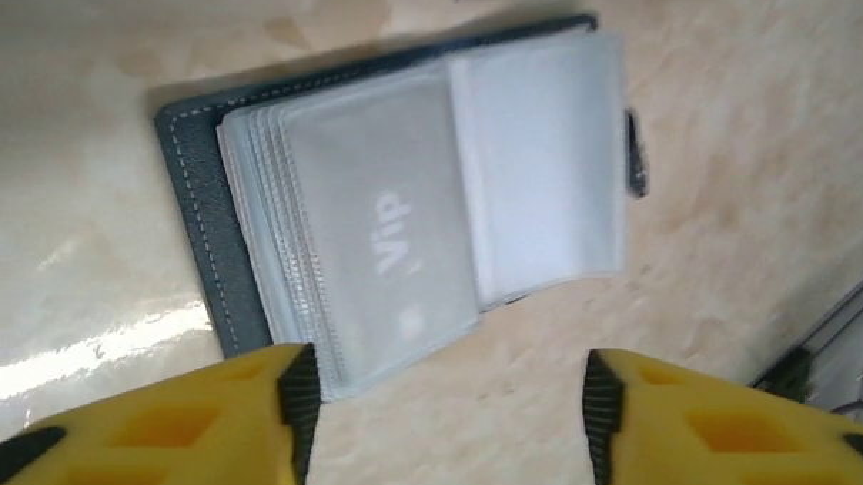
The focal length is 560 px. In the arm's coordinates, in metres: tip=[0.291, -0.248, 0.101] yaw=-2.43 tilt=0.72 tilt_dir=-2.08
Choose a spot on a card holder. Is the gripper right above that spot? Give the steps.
Card holder: at (200, 193)
Where the gripper would land: (272, 247)
Error right in the picture: about -0.016 m
Error up in the picture: about 0.017 m
Picture right, in the arm's axes = (cos(yaw), sin(yaw)) = (cos(-2.43), sin(-2.43)) = (-0.757, -0.653)
Picture up, in the arm's axes = (-sin(yaw), cos(yaw)) = (0.653, -0.757)
Move = error right * picture right + error up * picture up = -0.016 * (-0.757, -0.653) + 0.017 * (0.653, -0.757) = (0.023, -0.002) m
Target = tip + move = (0.291, -0.248) + (0.023, -0.002) = (0.314, -0.250) m
Distance to move = sqrt(0.023^2 + (-0.002)^2) = 0.023 m
Lined up (within 0.02 m)? 0.023 >= 0.02, so no
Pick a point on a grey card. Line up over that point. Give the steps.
Grey card: at (385, 236)
Where the gripper would land: (272, 247)
Error right in the picture: about 0.034 m
Error up in the picture: about -0.005 m
Picture right, in the arm's axes = (cos(yaw), sin(yaw)) = (cos(-2.43), sin(-2.43)) = (-0.757, -0.653)
Picture up, in the arm's axes = (-sin(yaw), cos(yaw)) = (0.653, -0.757)
Move = error right * picture right + error up * picture up = 0.034 * (-0.757, -0.653) + (-0.005) * (0.653, -0.757) = (-0.029, -0.018) m
Target = tip + move = (0.291, -0.248) + (-0.029, -0.018) = (0.262, -0.266) m
Distance to move = sqrt((-0.029)^2 + (-0.018)^2) = 0.034 m
Already lined up (within 0.02 m)? 0.034 >= 0.02, so no
